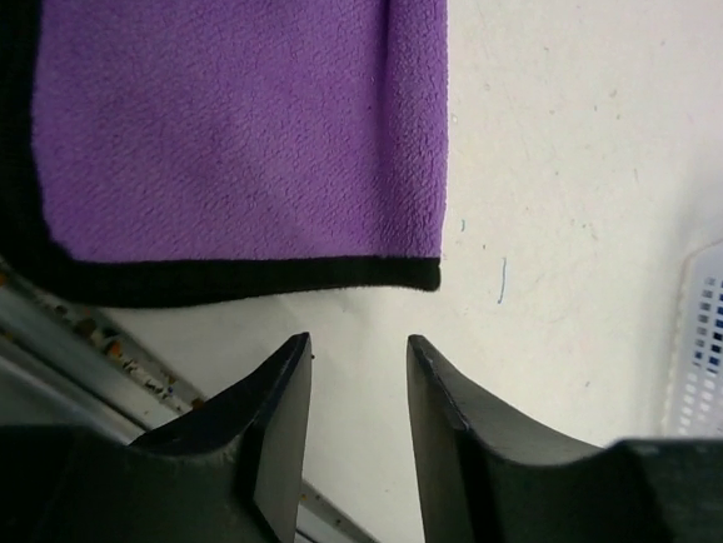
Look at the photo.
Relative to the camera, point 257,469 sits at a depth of 8 cm.
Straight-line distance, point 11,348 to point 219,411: 8 cm.
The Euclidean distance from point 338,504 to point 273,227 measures 13 cm.
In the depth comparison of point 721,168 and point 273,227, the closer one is point 273,227.
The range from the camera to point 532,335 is 28 cm.
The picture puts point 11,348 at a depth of 13 cm.
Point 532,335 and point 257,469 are 23 cm apart.
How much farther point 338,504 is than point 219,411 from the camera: 12 cm.
